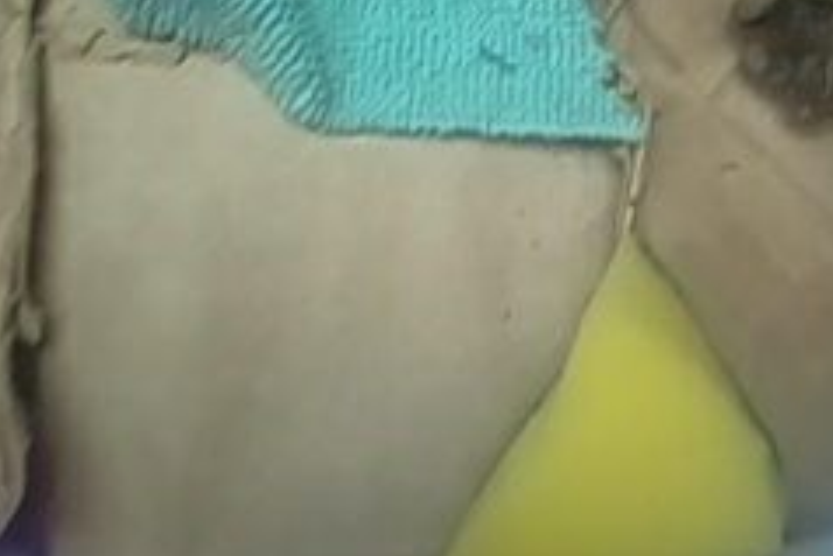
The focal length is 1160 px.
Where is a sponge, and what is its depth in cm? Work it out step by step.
Location: (635, 498)
Opposite edges: (453, 547), (731, 378)
Apparent size = √((731 − 453)² + (547 − 378)²) = 325 px
Actual size ≈ 4.9 cm
Distance = focal length × actual size / apparent size = 1160 × 4.9 / 325 = 17.5 cm
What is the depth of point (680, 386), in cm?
16.9
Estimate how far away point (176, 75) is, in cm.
20.7
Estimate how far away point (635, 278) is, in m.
0.179
